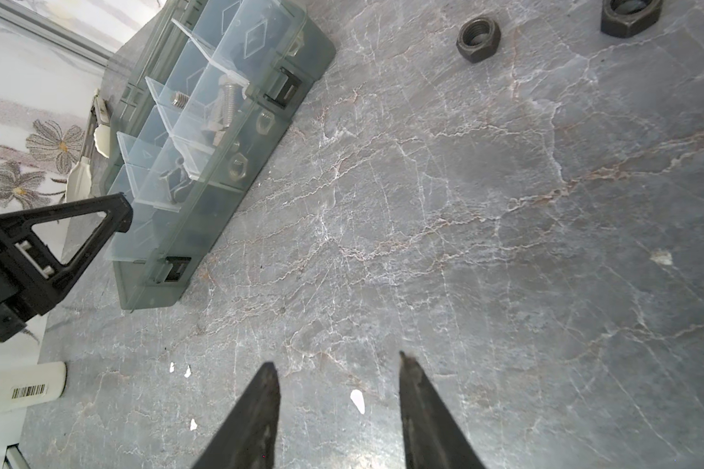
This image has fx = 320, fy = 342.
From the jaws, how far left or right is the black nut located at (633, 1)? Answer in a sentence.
In the left-right direction, the black nut located at (633, 1) is displaced from the claw by 13.9cm right.
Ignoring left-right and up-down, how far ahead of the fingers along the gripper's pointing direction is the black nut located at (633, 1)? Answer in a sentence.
Along the tool axis, the black nut located at (633, 1) sits beyond the tool tip by 10.6cm.
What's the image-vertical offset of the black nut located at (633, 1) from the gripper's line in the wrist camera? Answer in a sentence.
Viewed through the wrist-mounted camera, the black nut located at (633, 1) is displaced vertically from the gripper's boresight by 9.8cm up.
